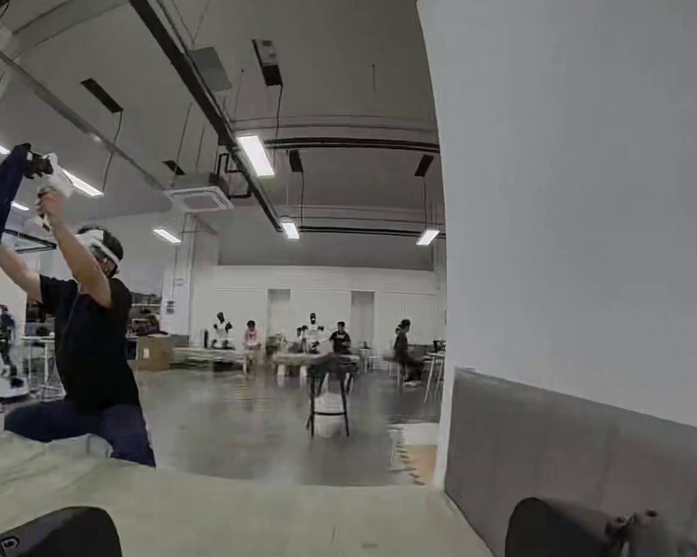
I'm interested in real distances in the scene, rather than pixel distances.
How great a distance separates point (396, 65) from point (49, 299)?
5815 mm

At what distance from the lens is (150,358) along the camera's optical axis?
21.700 ft

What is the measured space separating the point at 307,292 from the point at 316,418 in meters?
6.234

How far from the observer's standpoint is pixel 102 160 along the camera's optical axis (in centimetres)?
694.1

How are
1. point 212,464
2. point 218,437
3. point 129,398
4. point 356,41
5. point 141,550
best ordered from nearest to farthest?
point 141,550 < point 129,398 < point 212,464 < point 218,437 < point 356,41

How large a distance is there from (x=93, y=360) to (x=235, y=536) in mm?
971

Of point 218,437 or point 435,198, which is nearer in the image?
point 218,437

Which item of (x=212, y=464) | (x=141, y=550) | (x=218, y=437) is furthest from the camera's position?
(x=218, y=437)

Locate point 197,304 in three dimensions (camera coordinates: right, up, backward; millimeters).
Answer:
(-4129, -639, -8771)

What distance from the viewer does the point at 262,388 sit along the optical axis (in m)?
5.501

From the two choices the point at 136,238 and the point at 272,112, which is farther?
the point at 136,238

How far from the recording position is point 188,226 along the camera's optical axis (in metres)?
9.503

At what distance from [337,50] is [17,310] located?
654.7cm

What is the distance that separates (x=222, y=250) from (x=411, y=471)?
8408 mm

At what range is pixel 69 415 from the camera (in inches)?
40.91

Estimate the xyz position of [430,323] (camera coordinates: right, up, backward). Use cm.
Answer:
(227.7, -119.0, -922.3)

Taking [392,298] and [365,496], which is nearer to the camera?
[365,496]

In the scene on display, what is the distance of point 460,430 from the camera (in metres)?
0.847

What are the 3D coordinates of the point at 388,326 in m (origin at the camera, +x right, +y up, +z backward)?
(1.091, -1.270, -9.109)

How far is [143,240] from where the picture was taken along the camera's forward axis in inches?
362.79

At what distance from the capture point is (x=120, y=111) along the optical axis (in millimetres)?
5506

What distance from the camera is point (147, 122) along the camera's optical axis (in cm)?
607.0

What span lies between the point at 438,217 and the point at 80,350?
10505 mm
